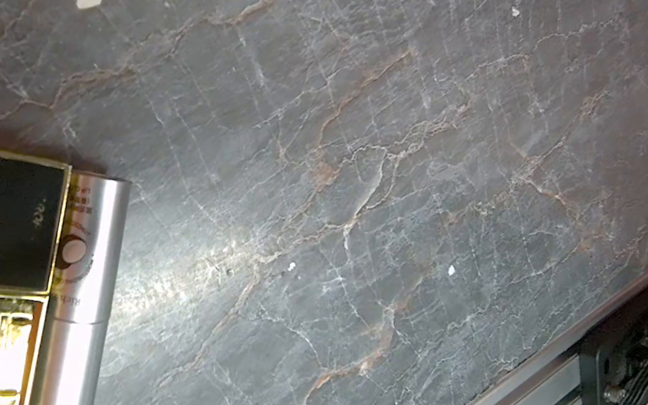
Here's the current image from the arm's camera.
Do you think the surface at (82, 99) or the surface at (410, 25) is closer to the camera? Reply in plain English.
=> Pretty sure it's the surface at (82, 99).
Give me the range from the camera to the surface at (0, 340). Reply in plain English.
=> I'd estimate 13 cm.
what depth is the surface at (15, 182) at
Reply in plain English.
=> Roughly 12 cm.
